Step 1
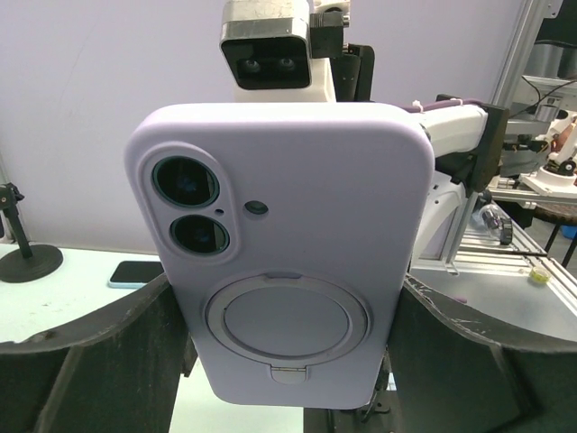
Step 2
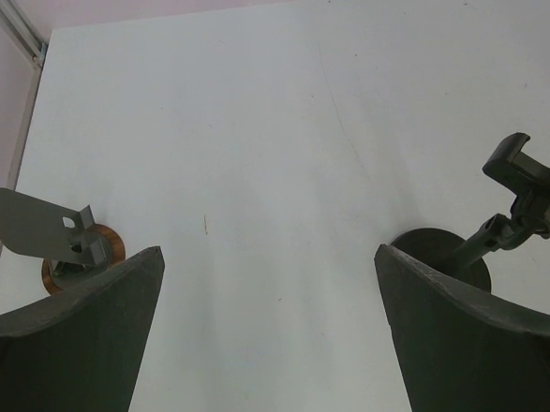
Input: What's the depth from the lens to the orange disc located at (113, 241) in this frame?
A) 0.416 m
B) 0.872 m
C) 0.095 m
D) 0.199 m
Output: A
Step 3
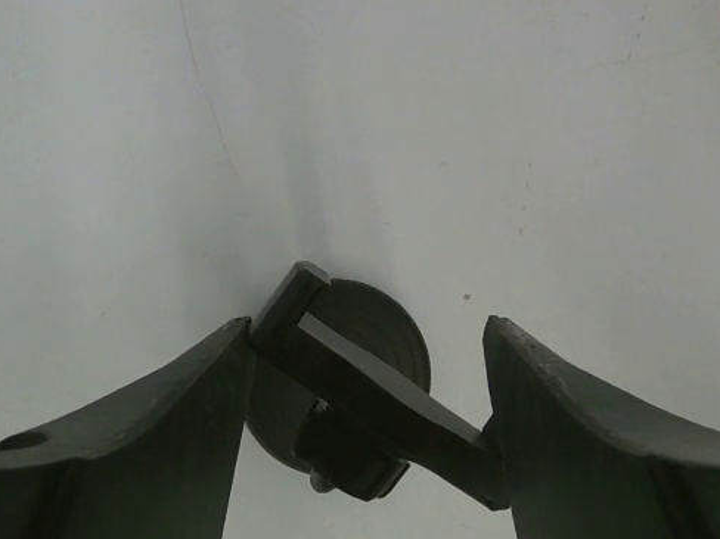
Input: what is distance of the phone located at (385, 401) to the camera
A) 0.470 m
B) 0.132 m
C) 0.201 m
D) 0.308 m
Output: B
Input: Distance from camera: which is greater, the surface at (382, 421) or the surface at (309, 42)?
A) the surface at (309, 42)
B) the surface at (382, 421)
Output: A
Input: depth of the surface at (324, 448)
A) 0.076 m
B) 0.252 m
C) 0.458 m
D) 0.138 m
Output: D
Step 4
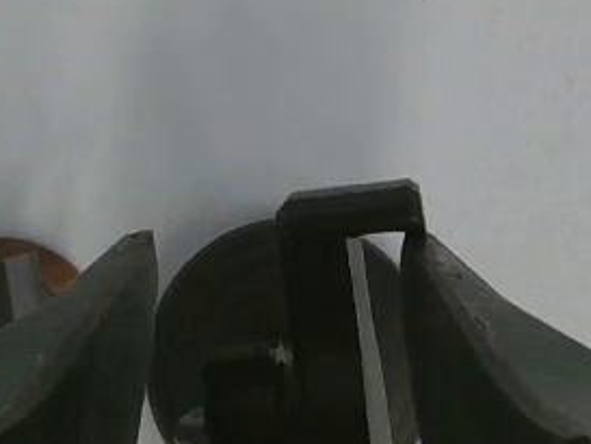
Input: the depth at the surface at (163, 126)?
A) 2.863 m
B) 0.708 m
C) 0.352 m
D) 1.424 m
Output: C
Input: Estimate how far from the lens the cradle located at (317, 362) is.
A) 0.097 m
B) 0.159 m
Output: B
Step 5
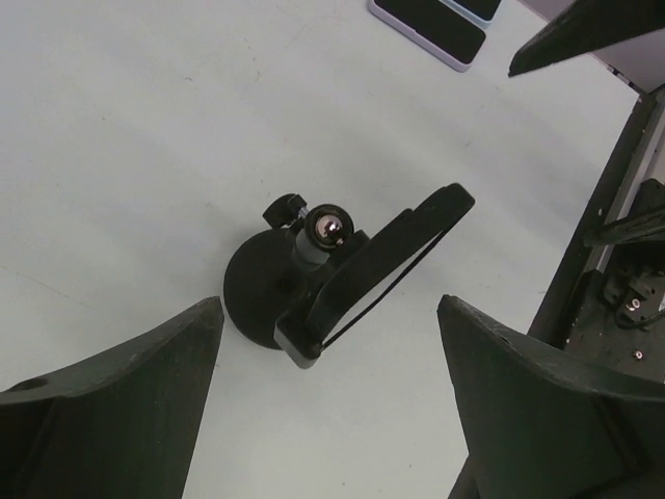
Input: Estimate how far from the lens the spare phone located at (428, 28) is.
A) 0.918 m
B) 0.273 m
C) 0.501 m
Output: C
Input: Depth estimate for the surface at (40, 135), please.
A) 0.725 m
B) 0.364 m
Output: B
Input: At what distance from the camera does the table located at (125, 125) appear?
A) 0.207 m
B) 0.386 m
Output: B
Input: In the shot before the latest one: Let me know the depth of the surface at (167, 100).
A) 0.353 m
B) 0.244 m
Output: A
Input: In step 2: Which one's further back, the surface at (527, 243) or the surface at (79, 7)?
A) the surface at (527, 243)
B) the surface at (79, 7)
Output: B
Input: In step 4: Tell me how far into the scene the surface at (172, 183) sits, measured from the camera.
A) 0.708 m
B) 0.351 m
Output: B
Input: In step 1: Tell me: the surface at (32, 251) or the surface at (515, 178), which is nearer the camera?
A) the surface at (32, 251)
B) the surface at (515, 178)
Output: A
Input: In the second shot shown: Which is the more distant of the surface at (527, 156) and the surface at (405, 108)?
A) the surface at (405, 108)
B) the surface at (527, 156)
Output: A
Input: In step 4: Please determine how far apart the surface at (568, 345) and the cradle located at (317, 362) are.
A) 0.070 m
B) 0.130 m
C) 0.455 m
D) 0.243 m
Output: A
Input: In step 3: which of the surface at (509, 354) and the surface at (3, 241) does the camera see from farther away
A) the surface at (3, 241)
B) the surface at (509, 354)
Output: A
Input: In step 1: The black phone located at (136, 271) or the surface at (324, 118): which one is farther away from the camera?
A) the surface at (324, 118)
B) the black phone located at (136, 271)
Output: B
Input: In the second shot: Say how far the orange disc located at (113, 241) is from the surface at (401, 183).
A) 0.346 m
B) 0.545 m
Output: A
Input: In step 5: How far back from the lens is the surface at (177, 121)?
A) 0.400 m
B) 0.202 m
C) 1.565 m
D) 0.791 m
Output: A
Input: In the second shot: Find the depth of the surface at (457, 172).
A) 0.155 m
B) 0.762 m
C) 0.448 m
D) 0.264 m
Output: C
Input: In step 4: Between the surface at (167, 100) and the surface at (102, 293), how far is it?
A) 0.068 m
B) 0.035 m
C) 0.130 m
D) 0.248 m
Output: D
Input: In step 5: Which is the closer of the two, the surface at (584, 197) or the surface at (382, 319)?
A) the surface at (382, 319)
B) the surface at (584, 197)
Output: A
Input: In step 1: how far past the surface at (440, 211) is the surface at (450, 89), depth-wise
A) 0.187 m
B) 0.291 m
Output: A
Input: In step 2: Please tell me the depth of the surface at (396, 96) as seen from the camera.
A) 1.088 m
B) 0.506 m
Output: B
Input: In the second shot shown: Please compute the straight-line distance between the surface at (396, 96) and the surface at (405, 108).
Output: 0.022 m.
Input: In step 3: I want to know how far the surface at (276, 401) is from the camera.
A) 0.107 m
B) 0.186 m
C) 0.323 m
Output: C
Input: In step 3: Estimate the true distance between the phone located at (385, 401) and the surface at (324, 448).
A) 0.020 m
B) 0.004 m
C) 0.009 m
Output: A
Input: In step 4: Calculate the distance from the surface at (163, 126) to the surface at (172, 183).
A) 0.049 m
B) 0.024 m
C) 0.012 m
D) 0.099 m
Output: B
